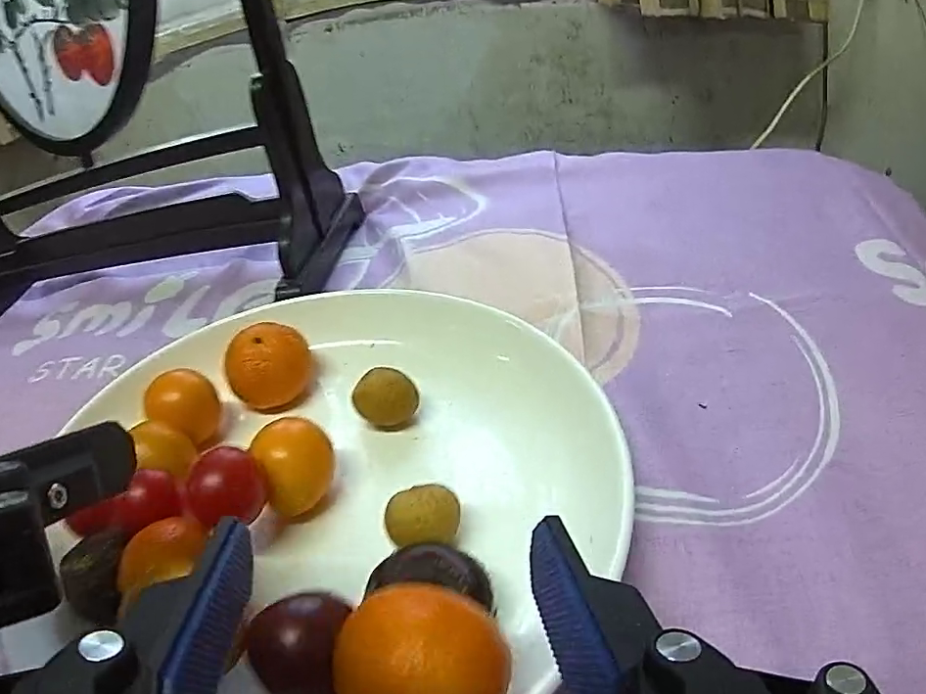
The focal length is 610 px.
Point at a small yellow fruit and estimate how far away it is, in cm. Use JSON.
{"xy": [419, 515], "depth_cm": 20.2}
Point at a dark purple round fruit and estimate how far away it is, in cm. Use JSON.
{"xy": [294, 634], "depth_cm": 15.7}
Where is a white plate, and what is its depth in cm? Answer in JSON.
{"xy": [517, 427], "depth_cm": 24.5}
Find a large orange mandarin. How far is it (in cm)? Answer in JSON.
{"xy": [419, 657], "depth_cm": 12.9}
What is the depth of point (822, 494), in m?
0.185
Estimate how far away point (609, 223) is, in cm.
35.7
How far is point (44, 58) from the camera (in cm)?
34.6
